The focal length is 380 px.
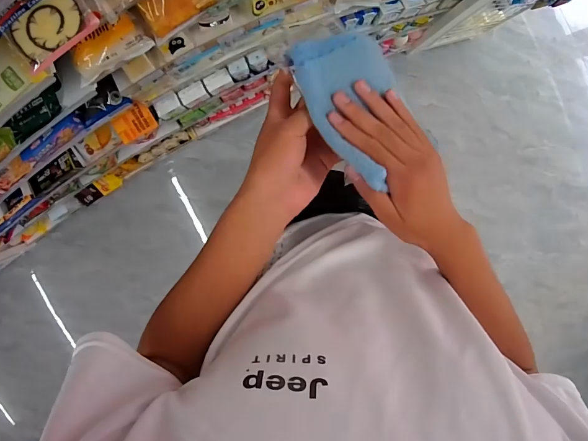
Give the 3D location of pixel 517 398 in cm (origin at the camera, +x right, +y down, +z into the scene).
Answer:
(16.2, 12.0, 21.5)

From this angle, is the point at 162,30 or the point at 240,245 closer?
the point at 240,245

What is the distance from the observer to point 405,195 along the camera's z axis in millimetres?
338

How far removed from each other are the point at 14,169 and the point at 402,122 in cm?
83.6

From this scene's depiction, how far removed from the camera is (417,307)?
0.313 meters

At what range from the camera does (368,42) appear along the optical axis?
0.359 metres

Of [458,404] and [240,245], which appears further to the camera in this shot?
[240,245]

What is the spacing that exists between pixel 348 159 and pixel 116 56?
1.361 ft

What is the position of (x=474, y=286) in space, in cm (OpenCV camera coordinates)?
(19.5, 6.6, 37.3)

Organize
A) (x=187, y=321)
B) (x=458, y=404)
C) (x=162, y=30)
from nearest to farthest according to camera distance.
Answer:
1. (x=458, y=404)
2. (x=187, y=321)
3. (x=162, y=30)

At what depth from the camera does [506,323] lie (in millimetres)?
377

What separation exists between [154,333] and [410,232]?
276 mm

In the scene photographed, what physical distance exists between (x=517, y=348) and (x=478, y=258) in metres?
0.128

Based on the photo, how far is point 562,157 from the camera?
1470mm

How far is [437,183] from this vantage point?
1.129 ft

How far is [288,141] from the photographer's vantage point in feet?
1.128

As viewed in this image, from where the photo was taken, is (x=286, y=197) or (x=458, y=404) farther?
(x=286, y=197)

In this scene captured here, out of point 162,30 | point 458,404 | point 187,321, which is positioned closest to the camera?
point 458,404

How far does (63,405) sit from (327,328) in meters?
0.200

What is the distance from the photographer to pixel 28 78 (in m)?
0.404

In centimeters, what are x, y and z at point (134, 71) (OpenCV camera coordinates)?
(-29.6, -29.2, 64.2)

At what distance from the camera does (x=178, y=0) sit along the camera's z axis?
484mm

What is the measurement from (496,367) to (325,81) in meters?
0.281
